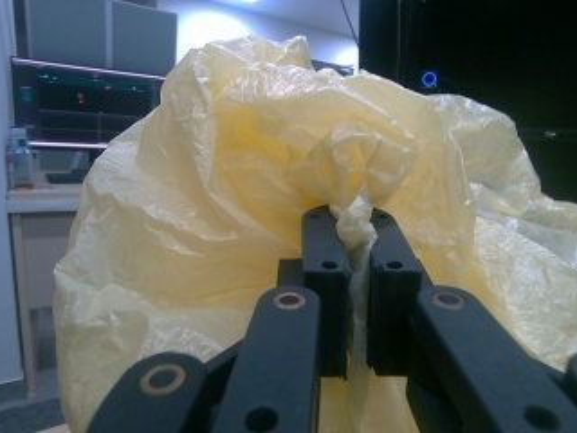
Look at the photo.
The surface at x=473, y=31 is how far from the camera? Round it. 1.4 meters
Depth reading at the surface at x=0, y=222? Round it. 1.3 meters
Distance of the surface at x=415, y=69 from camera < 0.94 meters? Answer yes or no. No
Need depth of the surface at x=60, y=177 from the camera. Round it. 1.4 meters
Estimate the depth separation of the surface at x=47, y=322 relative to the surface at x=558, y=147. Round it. 0.6 meters
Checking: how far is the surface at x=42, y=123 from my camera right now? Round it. 1.6 meters
